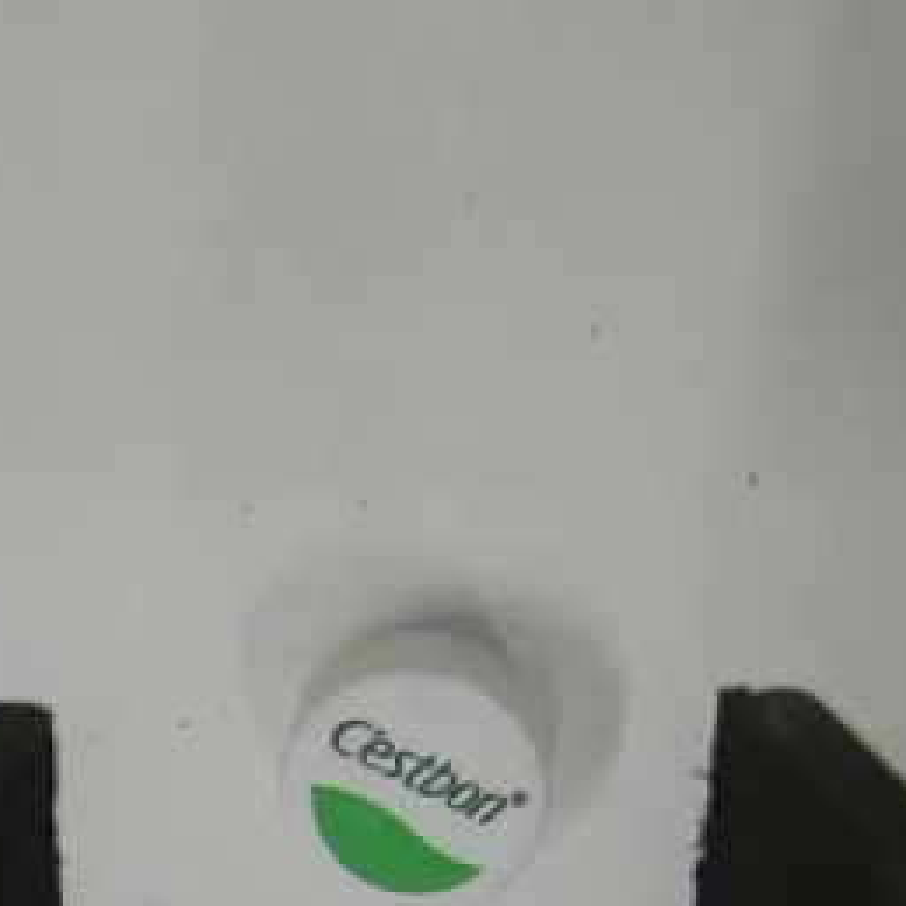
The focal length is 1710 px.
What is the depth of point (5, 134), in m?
0.19
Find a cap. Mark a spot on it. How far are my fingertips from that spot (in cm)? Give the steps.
Where the fingertips would meet: at (387, 824), depth ≈ 12.1 cm
Cap: at (418, 795), depth ≈ 15.6 cm
Ahead = object depth - fingertip depth = 15.6 - 12.1 = 3.5 cm
Right of the fingertips ≈ 0.2 cm
Down from the fingertips ≈ 0.5 cm
Straight-line distance = sqrt(ahead^2 + right^2 + down^2) = sqrt(3.5^2 + 0.2^2 + 0.5^2) = 3.5 cm
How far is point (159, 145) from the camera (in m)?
0.19
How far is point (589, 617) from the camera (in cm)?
19.4
